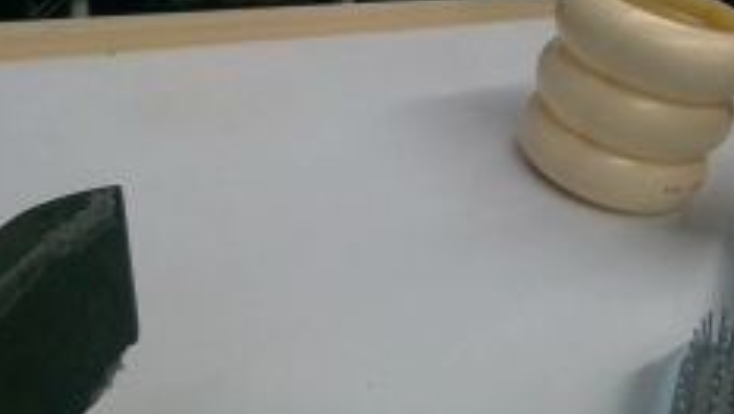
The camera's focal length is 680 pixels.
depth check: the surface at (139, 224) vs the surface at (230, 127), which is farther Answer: surface at (230, 127)
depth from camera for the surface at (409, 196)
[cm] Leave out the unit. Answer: 32.2
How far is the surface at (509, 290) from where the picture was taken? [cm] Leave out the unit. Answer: 28.2
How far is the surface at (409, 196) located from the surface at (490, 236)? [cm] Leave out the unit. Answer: 4.3
